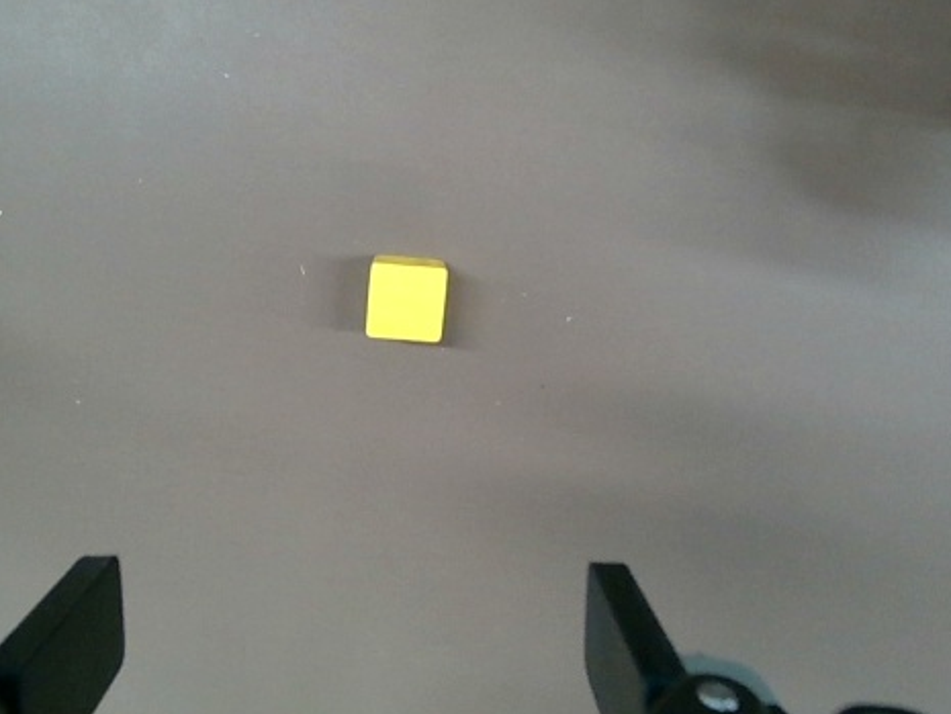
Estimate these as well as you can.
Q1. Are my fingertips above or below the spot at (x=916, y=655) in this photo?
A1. Above

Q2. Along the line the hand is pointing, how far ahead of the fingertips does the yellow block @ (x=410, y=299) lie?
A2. 357 mm

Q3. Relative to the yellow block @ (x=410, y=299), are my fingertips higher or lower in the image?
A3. Lower

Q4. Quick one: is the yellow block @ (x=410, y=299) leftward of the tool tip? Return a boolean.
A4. False

